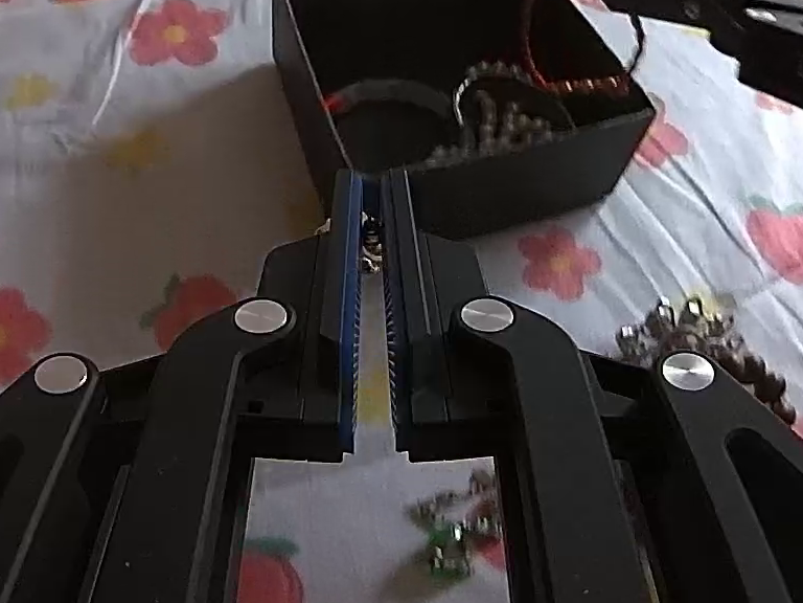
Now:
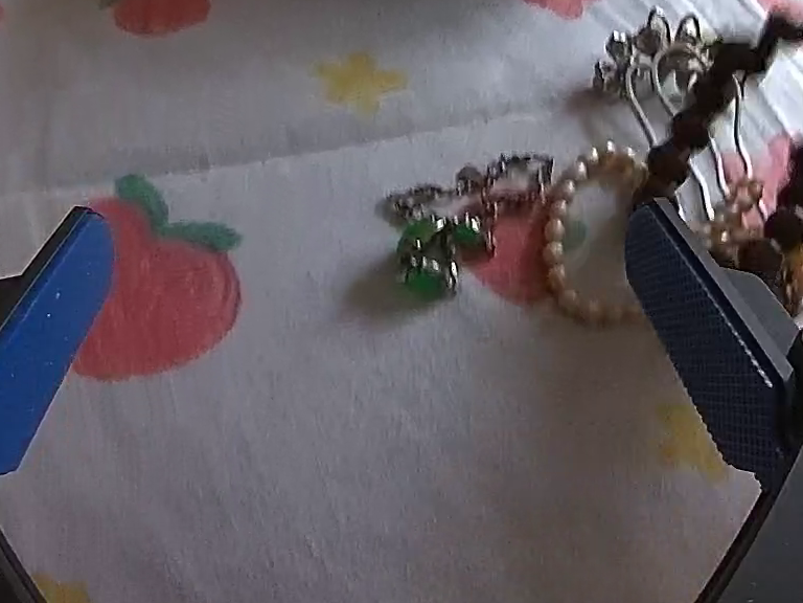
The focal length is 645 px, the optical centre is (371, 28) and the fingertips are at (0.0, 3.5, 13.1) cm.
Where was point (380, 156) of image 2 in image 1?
[405, 468]
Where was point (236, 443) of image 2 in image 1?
out of view
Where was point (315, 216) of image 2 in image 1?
[356, 525]
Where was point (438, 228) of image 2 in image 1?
[457, 535]
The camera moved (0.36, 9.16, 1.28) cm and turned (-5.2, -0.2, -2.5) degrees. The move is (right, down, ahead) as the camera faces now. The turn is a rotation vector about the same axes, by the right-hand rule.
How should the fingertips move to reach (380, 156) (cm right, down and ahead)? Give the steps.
In image 1: (405, 468)
Lens distortion: too large to triangulate
Estimated depth ≈ 17.3 cm
Right of the camera = (x − centre x) × depth ÷ focal length = (380 − 371) × 17.3 ÷ 645 = 0.2 cm
Down from the camera = (y − centre y) × depth ÷ focal length = (156 − 28) × 17.3 ÷ 645 = 3.4 cm
From the fingertips = (right, down, depth) − fingertips = (0.2, 3.4, 17.3) − (0.0, 3.5, 13.1) = (0.2, -0.1, 4.2) cm
Between the fingers? no
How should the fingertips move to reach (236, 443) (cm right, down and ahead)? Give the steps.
In image 1: out of view, so can't triangulate
Estimated depth ≈ 11.3 cm
Right of the camera ≈ -2.8 cm
Down from the camera ≈ 8.7 cm
From the fingertips = (right, down, depth) − fingertips = (-2.8, 8.7, 11.3) − (0.0, 3.5, 13.1) = (-2.8, 5.2, -1.8) cm
Between the fingers? no
